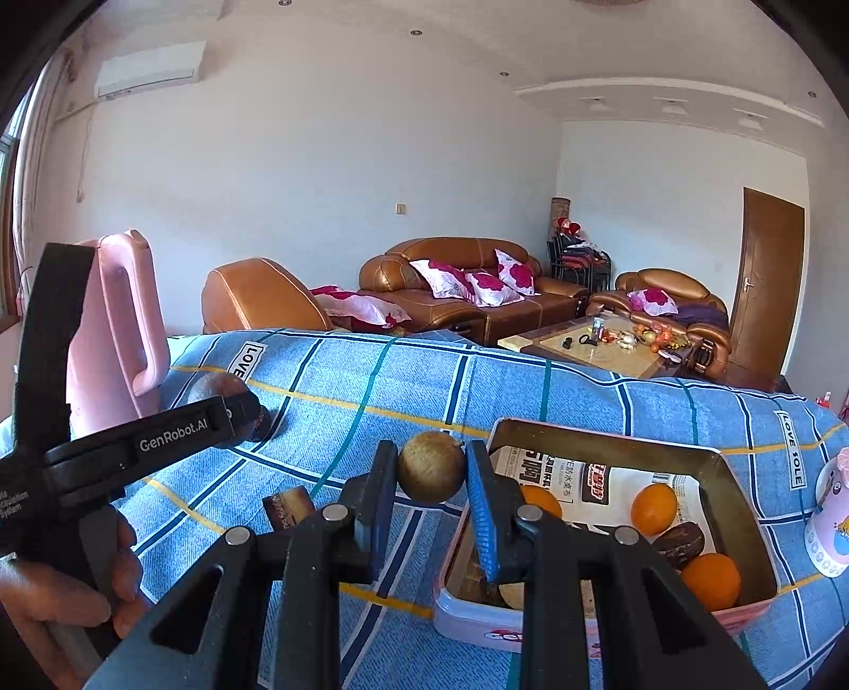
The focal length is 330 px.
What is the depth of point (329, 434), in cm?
27.0
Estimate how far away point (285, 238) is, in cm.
202.2
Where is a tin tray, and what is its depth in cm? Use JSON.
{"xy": [611, 441], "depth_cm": 21.2}
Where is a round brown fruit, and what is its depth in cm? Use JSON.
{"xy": [431, 467], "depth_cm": 11.1}
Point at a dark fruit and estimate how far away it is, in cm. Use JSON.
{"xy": [679, 542], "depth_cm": 13.1}
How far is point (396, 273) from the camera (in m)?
2.317
